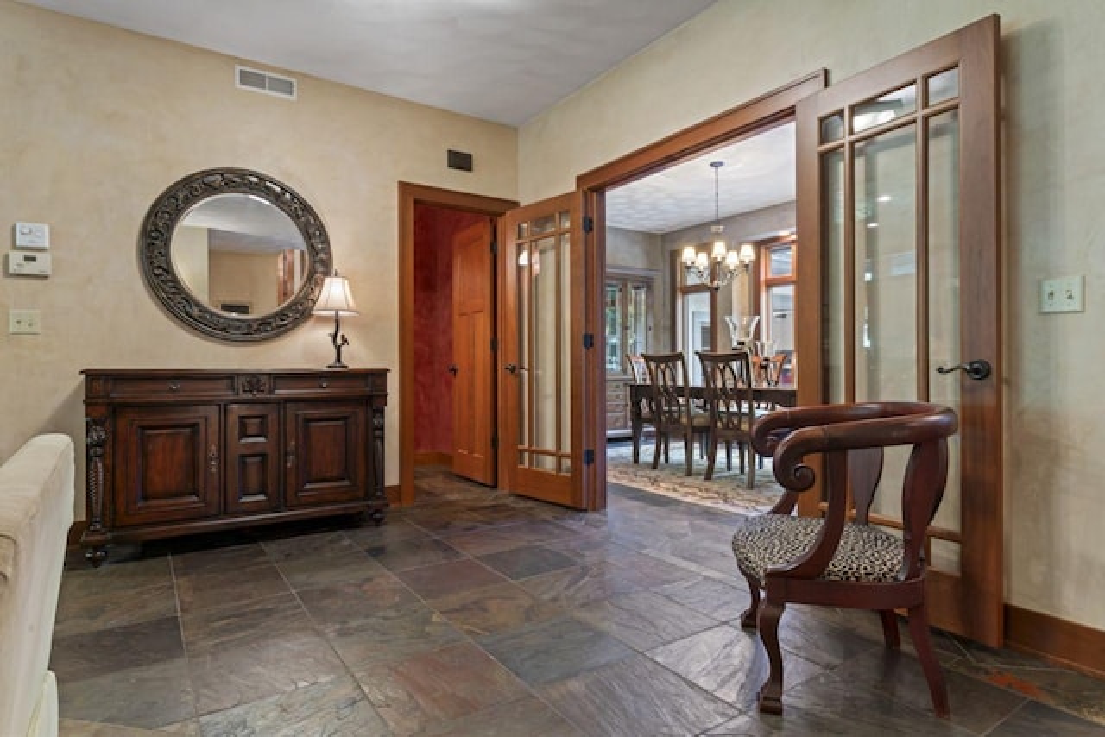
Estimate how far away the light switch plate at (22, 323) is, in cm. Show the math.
Endpoints: (8, 322), (40, 322)
True size: about 16.0 cm
Size in the image = 40 - 8 = 32 px
Focal length: about 590 px
Depth = focal length * true size / size in the image = 590 * 16.0 / 32 = 295.0 cm
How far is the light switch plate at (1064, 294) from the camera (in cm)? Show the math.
Endpoints: (1039, 294), (1084, 294)
True size: about 14.2 cm
Size in the image = 1084 - 1039 = 45 px
Depth = focal length * true size / size in the image = 590 * 14.2 / 45 = 186.2 cm
